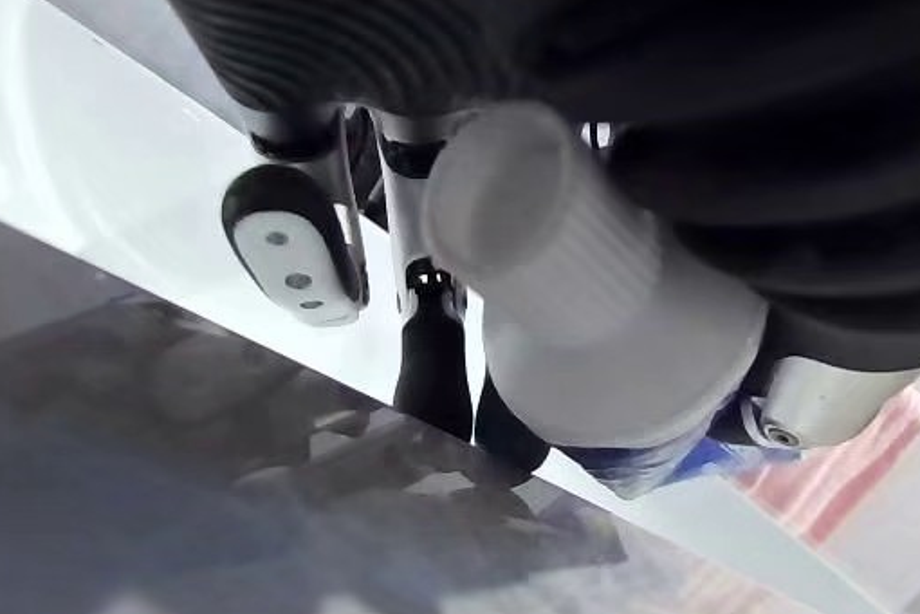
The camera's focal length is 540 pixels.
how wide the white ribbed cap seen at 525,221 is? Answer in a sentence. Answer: The true width of the white ribbed cap seen at 525,221 is 0.020 m.
